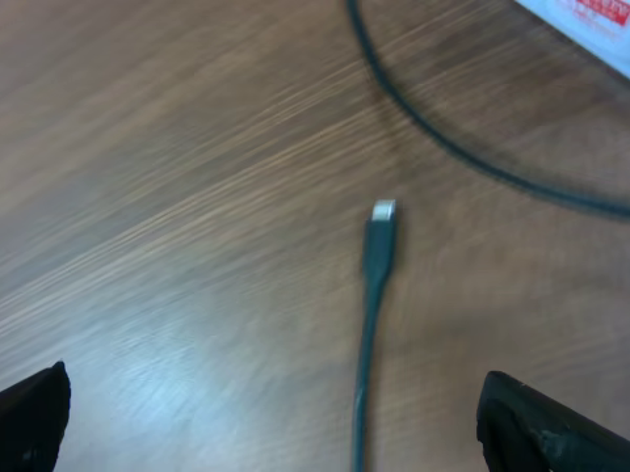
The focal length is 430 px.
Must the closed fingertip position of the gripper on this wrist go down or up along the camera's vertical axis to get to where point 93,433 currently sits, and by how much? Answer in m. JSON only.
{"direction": "down", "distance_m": 0.058}

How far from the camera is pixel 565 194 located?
158mm

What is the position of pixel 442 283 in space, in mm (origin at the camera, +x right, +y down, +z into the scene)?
(47, 18, 162)

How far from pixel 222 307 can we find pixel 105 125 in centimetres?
13.3

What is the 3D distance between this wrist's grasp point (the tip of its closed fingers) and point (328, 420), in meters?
0.077

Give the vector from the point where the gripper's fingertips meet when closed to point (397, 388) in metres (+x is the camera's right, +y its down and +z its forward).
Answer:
(0.039, 0.021, 0.064)

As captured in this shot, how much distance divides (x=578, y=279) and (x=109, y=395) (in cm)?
19.8

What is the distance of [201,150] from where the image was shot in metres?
0.209

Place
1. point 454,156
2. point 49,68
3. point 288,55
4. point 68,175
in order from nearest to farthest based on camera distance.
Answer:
point 454,156
point 288,55
point 68,175
point 49,68

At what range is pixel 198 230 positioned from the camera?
198 mm

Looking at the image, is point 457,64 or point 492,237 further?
point 457,64

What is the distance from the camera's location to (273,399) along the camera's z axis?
0.556 ft

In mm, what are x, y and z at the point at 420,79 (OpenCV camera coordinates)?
(44, -66, 185)

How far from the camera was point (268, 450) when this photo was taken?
16.5cm

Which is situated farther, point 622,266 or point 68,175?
point 68,175

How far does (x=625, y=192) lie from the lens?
0.504ft

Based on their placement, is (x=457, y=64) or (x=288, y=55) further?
(x=288, y=55)

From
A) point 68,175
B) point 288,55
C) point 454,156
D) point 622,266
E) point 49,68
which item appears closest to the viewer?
point 622,266

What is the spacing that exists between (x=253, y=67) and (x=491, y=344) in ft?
0.538

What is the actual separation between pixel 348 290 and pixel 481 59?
10.8cm

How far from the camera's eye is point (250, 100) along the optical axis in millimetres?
208

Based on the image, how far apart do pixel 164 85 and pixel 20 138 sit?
0.110 m

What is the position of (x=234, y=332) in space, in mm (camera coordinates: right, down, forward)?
(-35, 42, 181)

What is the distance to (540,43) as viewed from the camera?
17.4cm

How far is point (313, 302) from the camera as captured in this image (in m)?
0.175

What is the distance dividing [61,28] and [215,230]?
0.196m

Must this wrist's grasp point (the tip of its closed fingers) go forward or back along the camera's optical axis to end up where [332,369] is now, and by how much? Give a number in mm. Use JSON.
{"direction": "forward", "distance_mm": 72}
